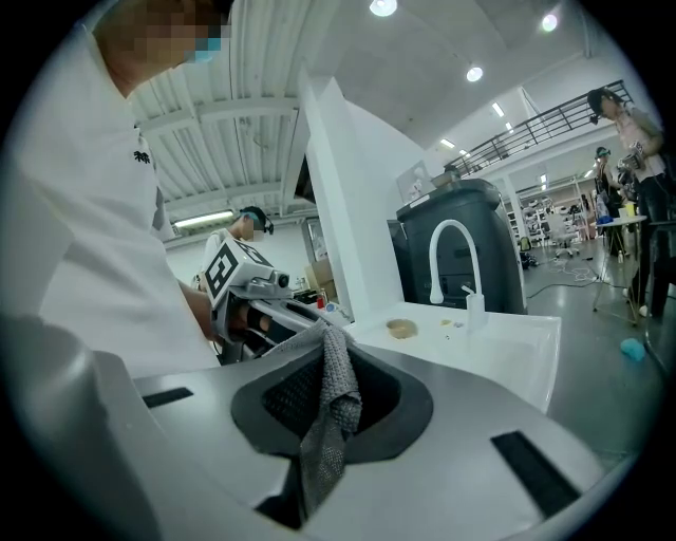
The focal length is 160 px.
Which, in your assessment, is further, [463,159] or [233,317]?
[463,159]

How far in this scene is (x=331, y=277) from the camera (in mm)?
1934

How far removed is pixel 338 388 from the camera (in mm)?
74

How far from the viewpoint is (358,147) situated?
0.846m

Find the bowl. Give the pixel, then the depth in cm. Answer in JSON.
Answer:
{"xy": [401, 329], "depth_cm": 62.7}

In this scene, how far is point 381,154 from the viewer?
211.2 cm

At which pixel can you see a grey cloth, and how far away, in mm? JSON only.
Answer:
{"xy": [329, 392], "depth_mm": 73}

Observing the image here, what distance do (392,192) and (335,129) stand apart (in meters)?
1.538

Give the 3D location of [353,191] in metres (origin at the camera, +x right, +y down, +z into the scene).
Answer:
(0.082, -0.396, 0.802)

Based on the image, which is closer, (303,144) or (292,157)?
(303,144)

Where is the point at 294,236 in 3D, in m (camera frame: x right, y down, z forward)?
(-1.030, -0.702, 3.645)

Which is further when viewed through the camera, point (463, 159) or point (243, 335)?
point (463, 159)

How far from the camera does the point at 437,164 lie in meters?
2.702

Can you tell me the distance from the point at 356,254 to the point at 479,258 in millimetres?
574

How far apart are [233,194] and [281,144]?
4.210ft

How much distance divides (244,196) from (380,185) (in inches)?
91.48

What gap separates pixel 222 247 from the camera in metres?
0.173

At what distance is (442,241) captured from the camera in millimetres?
718

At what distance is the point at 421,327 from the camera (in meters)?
0.574
